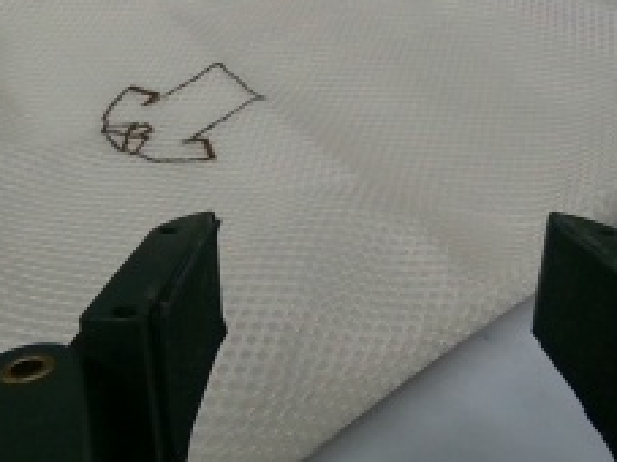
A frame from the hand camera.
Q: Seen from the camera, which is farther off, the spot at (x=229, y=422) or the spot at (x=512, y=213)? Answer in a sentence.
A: Given the spot at (x=229, y=422) and the spot at (x=512, y=213), the farther one from the lens is the spot at (x=512, y=213).
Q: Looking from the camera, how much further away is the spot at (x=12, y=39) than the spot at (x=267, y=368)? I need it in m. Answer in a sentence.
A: The depth offset of the spot at (x=12, y=39) relative to the spot at (x=267, y=368) is 0.120 metres.
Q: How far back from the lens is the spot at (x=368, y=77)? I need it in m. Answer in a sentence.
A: The spot at (x=368, y=77) sits 0.260 metres from the camera.
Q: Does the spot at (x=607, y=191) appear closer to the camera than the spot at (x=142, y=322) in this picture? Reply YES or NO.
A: NO.
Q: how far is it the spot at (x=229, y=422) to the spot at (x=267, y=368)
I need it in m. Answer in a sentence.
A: The distance from the spot at (x=229, y=422) to the spot at (x=267, y=368) is 0.018 metres.
